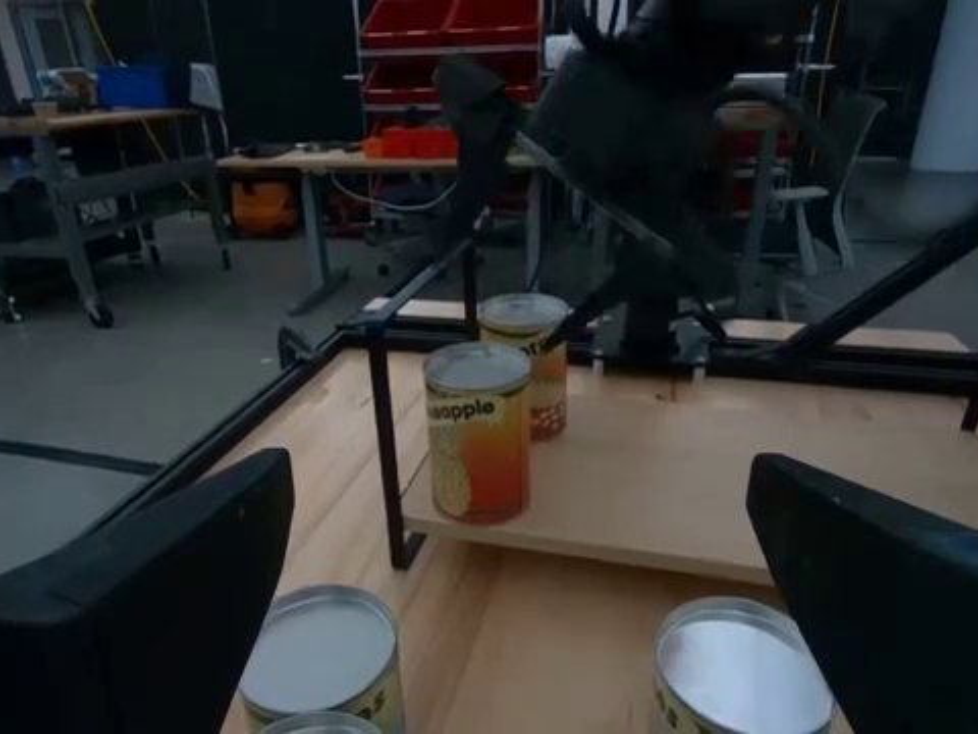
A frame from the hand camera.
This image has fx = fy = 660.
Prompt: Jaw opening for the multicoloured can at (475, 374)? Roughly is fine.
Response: around 6 cm

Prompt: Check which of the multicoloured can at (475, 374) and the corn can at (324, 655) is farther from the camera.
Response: the multicoloured can

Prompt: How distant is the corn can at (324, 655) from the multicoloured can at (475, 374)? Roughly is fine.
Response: around 19 cm

